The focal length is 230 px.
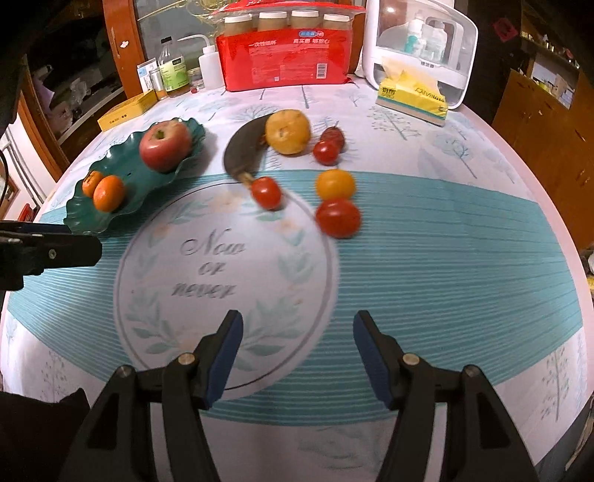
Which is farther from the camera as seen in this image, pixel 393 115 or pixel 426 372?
pixel 393 115

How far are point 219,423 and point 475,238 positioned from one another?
0.902 ft

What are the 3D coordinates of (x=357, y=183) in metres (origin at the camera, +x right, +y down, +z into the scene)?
(0.061, -0.074, 0.219)

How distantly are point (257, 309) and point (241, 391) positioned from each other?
5.9cm

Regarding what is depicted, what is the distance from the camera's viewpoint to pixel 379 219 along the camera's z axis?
0.633 feet

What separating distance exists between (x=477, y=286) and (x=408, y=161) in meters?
0.172

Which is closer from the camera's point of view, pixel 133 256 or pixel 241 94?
pixel 133 256

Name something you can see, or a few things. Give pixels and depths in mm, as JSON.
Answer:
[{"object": "small round yellow-orange tomato", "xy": [335, 184], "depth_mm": 183}]

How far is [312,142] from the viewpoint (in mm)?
262

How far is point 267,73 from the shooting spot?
0.368 m

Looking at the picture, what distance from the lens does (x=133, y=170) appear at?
24.8cm

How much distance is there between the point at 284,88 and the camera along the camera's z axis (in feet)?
1.291

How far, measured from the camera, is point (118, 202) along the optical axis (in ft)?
0.641

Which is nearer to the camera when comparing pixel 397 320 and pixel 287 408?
pixel 287 408

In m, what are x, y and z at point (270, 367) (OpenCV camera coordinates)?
(-0.017, 0.072, 0.133)

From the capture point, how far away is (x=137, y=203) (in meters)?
0.207

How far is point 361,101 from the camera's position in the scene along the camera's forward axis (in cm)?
35.2

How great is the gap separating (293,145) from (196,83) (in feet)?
1.656
